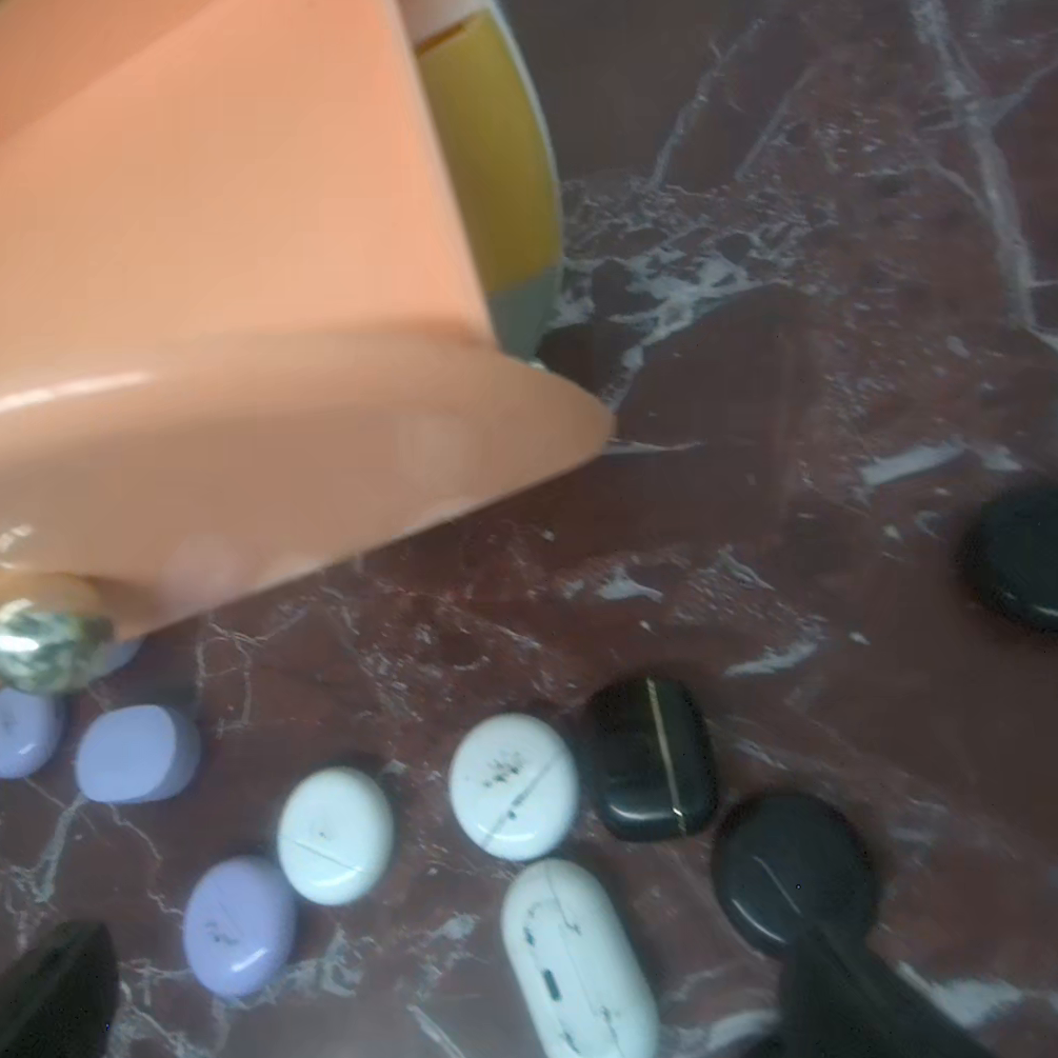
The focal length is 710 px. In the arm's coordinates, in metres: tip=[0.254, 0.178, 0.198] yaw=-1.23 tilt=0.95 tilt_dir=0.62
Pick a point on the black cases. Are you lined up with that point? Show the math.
Black cases: at (1055, 557)
Where the gripper would land if lowered straight down: (634, 926)
Error right in the picture: about 0.148 m
Error up in the picture: about 0.103 m
Picture right, in the arm's axes = (cos(yaw), sin(yaw)) = (cos(-1.23), sin(-1.23)) = (0.334, -0.942)
Picture up, in the arm's axes = (-sin(yaw), cos(yaw)) = (0.942, 0.334)
Move = error right * picture right + error up * picture up = 0.148 * (0.334, -0.942) + 0.103 * (0.942, 0.334) = (0.146, -0.105) m
Target = tip + move = (0.254, 0.178) + (0.146, -0.105) = (0.400, 0.073) m
Distance to move = sqrt(0.146^2 + (-0.105)^2) = 0.180 m
Lined up (within 0.02 m)? 0.180 >= 0.02, so no
